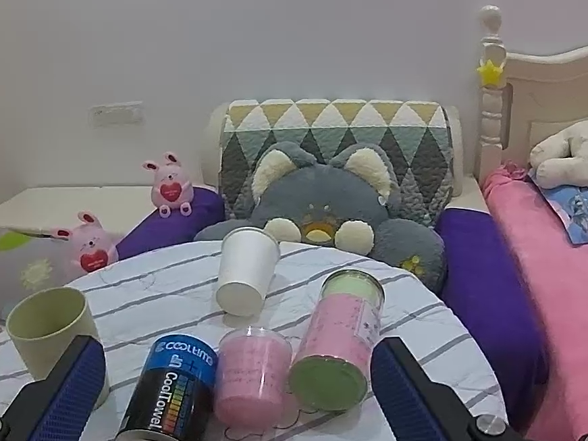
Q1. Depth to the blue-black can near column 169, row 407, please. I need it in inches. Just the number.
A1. 11.1

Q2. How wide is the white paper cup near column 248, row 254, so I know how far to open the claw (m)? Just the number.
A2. 0.060

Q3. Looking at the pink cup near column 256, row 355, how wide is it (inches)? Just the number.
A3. 2.2

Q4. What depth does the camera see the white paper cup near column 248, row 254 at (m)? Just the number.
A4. 0.473

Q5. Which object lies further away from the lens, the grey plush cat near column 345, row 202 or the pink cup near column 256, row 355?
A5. grey plush cat

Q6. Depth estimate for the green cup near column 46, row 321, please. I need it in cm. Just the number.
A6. 36.4

